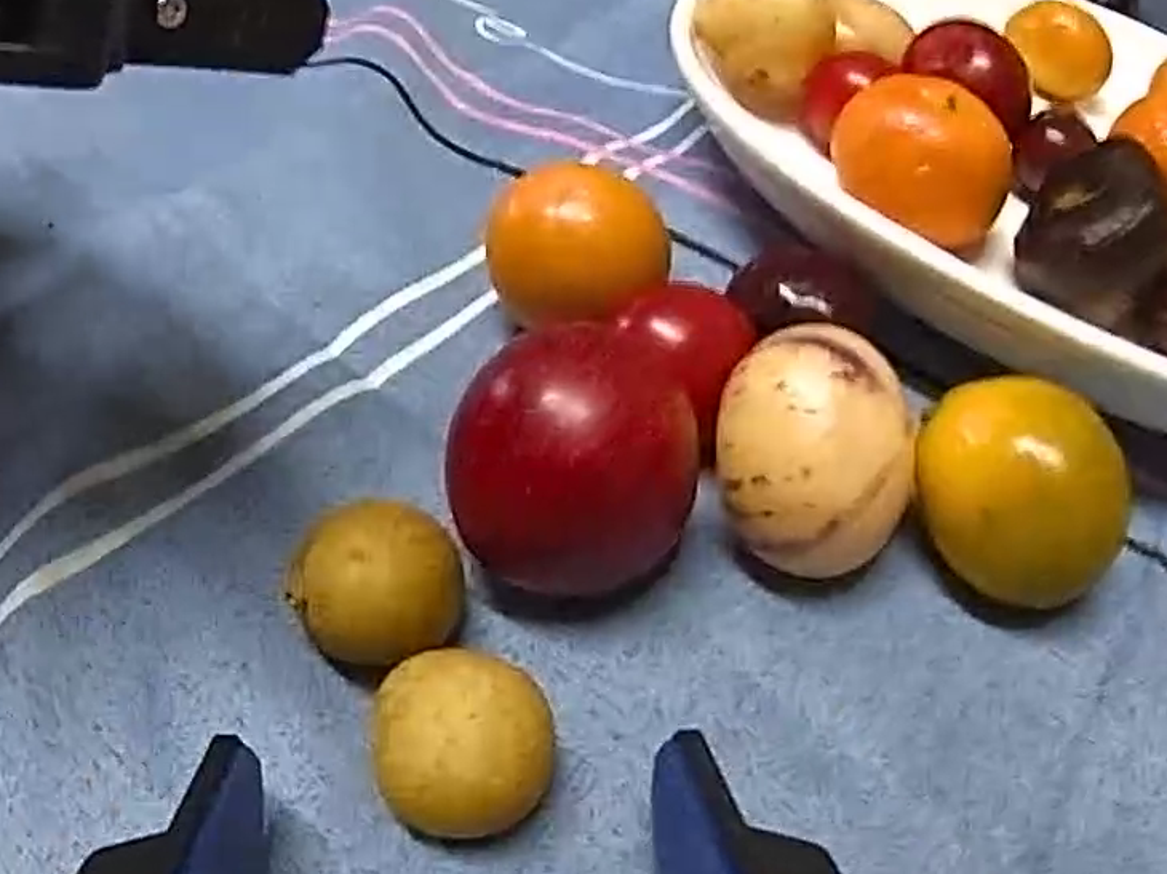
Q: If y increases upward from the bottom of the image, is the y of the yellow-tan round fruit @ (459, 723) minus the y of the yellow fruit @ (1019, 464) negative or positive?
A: Negative.
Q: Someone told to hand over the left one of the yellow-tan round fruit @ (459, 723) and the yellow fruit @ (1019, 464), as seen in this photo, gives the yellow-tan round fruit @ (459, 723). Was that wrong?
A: No.
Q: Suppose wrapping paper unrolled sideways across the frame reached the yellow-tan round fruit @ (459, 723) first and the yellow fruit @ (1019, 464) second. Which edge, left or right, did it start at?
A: Left.
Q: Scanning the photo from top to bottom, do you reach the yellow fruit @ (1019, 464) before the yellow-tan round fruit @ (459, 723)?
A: Yes.
